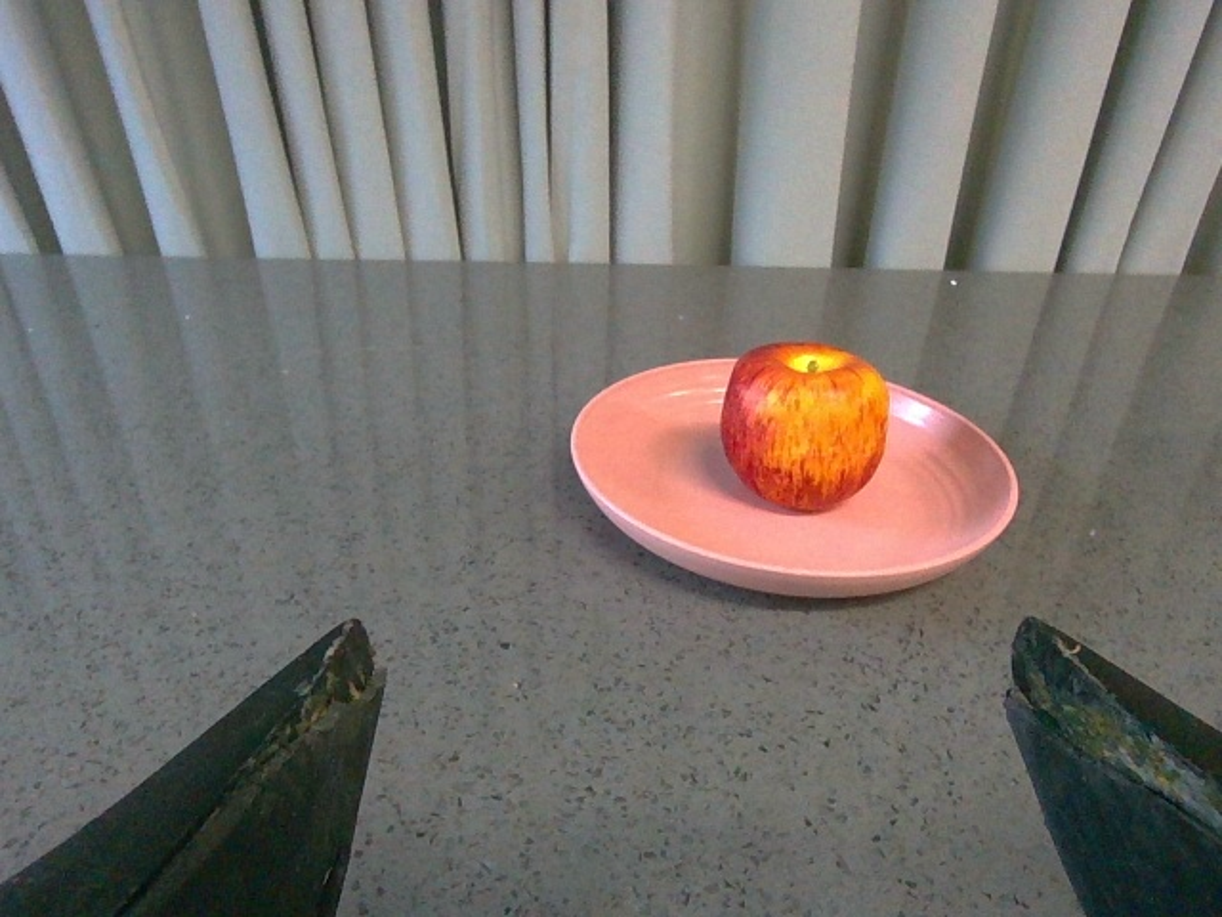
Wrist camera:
Input: Please provide the camera-relative position of the apple as an (x, y, z) triple in mm, using the convention x forward, y left, z up.
Output: (303, -79, 25)
